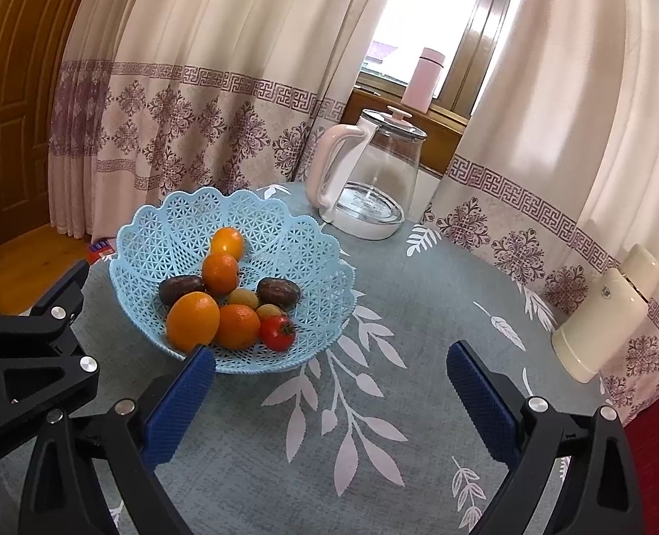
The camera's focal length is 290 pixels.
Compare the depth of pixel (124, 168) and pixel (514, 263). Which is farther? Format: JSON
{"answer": "pixel (124, 168)"}
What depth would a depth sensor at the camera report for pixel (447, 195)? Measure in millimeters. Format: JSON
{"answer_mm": 541}
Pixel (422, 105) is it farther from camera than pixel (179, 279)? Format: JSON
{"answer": true}
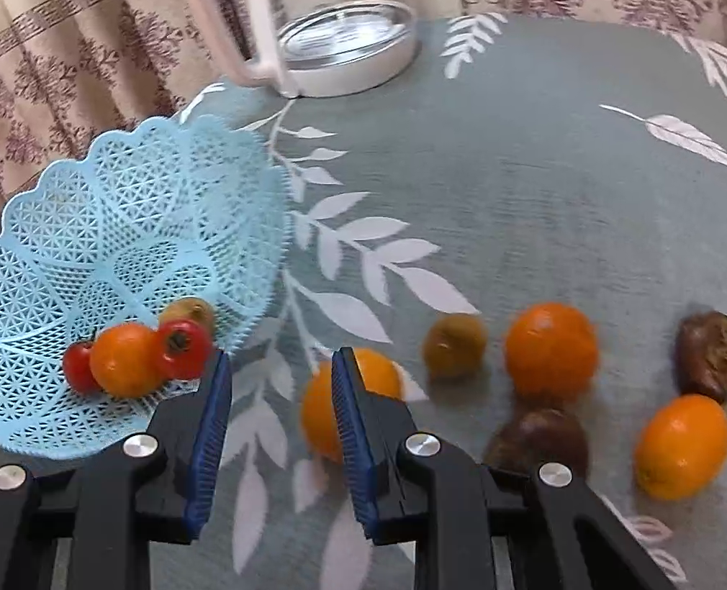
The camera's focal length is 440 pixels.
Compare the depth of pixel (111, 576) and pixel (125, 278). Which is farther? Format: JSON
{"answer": "pixel (125, 278)"}
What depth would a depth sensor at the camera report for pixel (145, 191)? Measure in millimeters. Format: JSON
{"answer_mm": 266}
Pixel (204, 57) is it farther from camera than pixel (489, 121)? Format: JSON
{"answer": true}
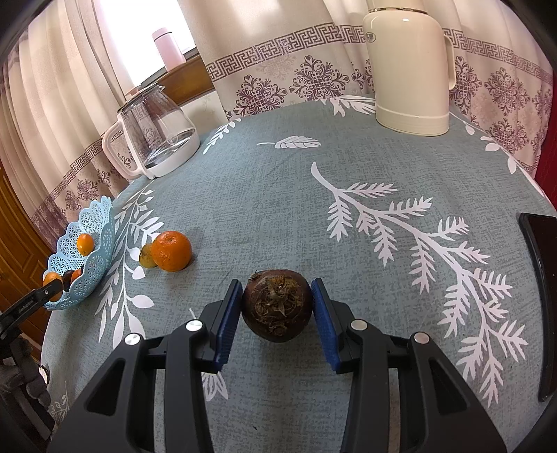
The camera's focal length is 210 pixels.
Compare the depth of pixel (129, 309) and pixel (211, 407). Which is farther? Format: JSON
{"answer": "pixel (129, 309)"}
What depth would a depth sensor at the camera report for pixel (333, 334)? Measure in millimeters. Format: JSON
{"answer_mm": 73}
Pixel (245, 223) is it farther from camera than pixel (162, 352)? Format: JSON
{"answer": true}
